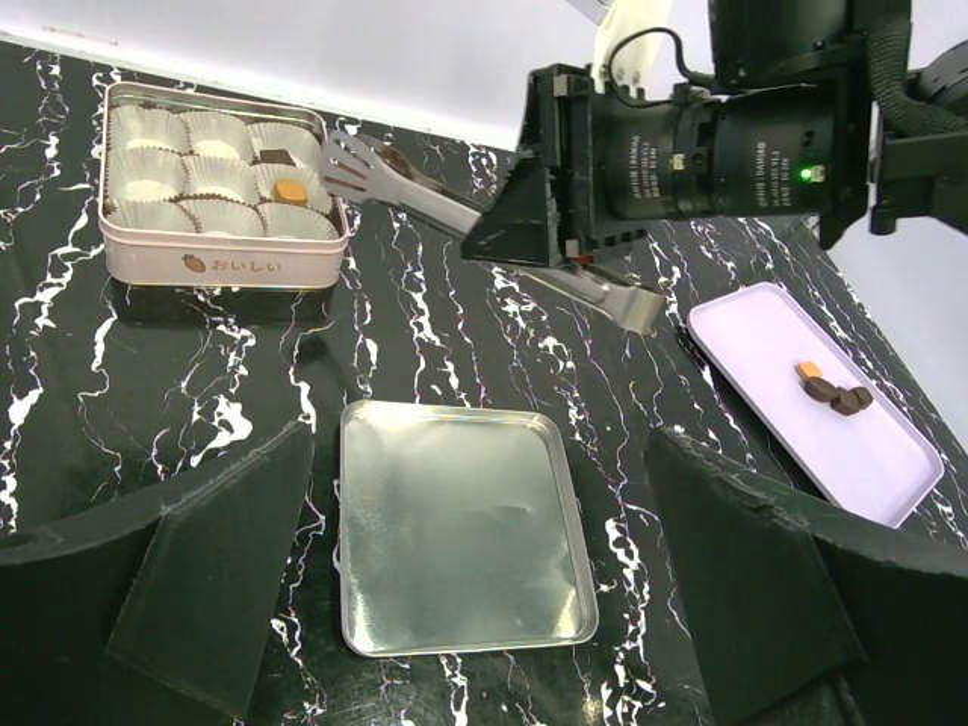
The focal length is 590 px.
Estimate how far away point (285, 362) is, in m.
0.465
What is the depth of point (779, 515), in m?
0.088
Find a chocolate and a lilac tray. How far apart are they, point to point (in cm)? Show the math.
Chocolate: at (269, 155), depth ~ 56.2 cm
Lilac tray: at (868, 460), depth ~ 65.6 cm
Gap across the image ~ 70.8 cm
Depth gap = 65.6 - 56.2 = 9.4 cm
Total distance = sqrt(gap across the image**2 + depth gap**2) = sqrt(70.8**2 + 9.4**2) = 71.4 cm
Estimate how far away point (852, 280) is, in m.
0.913
